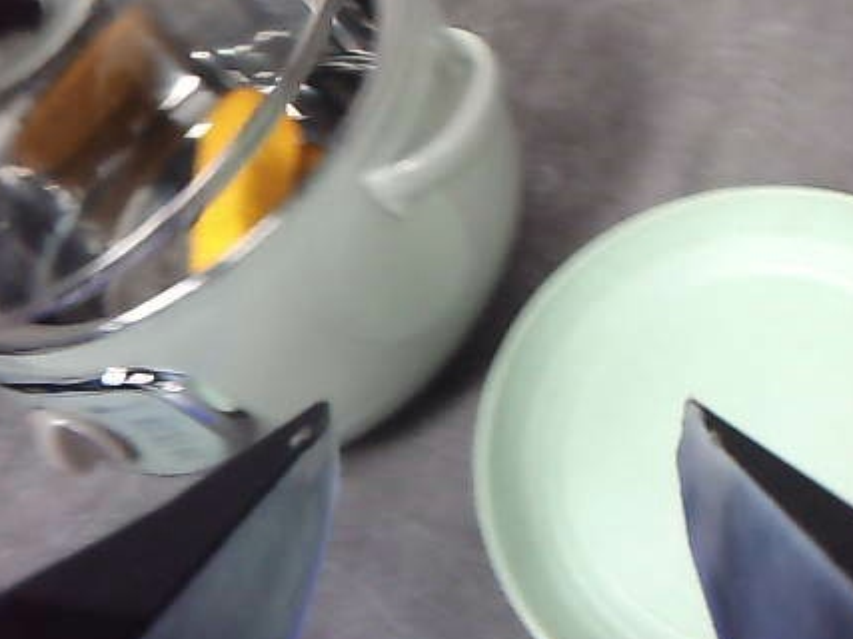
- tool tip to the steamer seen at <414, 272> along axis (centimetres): 20.1
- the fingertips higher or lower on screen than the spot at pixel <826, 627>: higher
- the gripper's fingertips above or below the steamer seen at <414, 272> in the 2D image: below
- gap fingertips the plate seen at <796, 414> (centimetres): 22.2
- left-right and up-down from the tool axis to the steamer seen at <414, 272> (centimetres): 3.6 to the left; 5.9 down
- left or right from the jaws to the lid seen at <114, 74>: left
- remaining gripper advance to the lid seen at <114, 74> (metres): 0.306
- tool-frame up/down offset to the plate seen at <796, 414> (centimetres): 10.1 down
